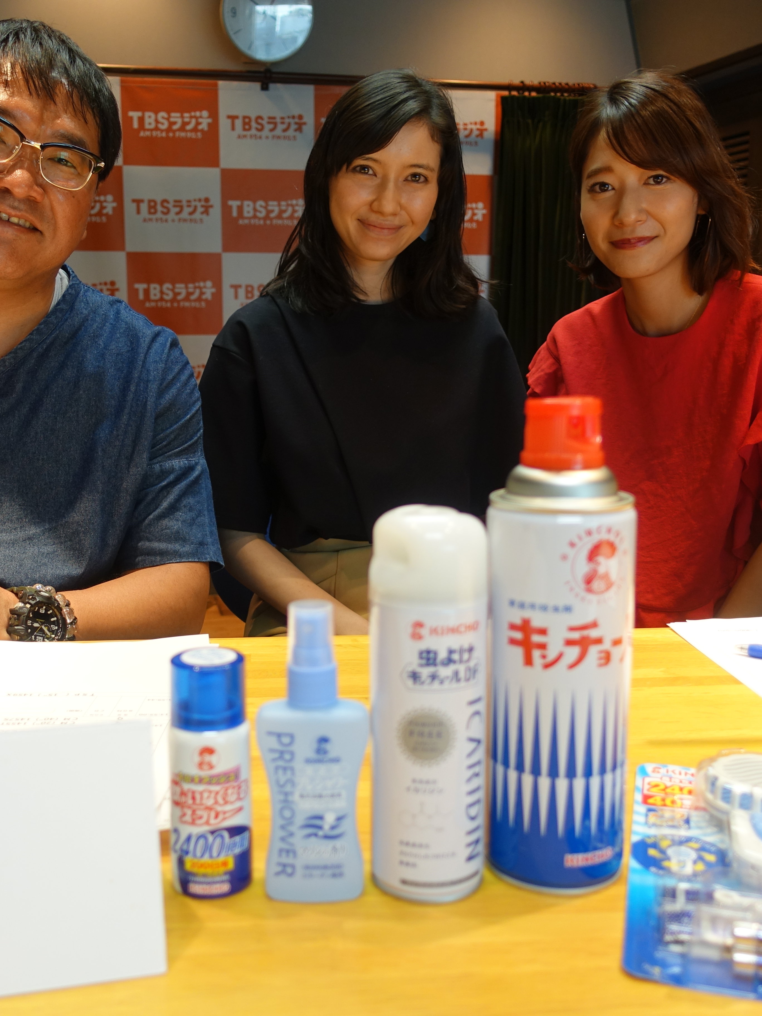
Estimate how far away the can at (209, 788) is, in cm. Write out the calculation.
Edge pixels: (208, 645), (212, 897)
Actual size ≈ 12.0 cm
Apparent size = sqrt((212 - 208)^2 + (897 - 645)^2) = 252 px
Focal length ≈ 1010 px
Depth = focal length * actual size / apparent size = 1010 * 12.0 / 252 = 48.1 cm
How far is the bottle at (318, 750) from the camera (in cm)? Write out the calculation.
Edge pixels: (310, 599), (310, 902)
Actual size ≈ 14.2 cm
Apparent size = 902 - 599 = 303 px
Depth = focal length * actual size / apparent size = 1010 * 14.2 / 303 = 47.3 cm
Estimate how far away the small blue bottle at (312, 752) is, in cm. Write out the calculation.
Edge pixels: (312, 600), (312, 901)
Actual size ≈ 14.1 cm
Apparent size = 901 - 600 = 301 px
Depth = focal length * actual size / apparent size = 1010 * 14.1 / 301 = 47.3 cm
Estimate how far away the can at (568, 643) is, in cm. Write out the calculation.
Edge pixels: (559, 397), (559, 892)
Actual size ≈ 23.9 cm
Apparent size = 892 - 397 = 495 px
Depth = focal length * actual size / apparent size = 1010 * 23.9 / 495 = 48.8 cm
